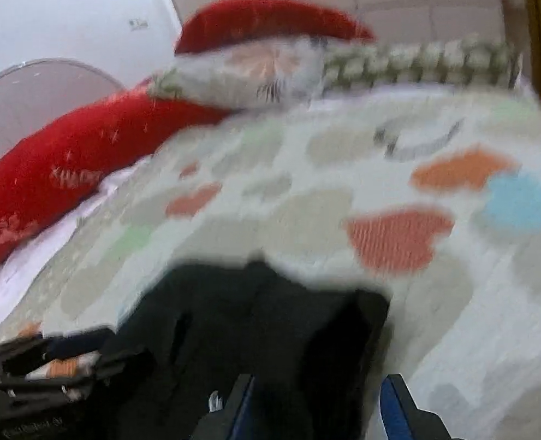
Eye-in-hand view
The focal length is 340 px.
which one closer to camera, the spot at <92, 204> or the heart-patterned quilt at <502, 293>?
heart-patterned quilt at <502, 293>
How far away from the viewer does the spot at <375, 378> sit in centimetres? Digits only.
16.5
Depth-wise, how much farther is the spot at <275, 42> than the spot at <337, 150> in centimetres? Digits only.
38.5
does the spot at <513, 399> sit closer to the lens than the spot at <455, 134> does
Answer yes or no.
yes
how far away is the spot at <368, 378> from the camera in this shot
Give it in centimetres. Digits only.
16.6
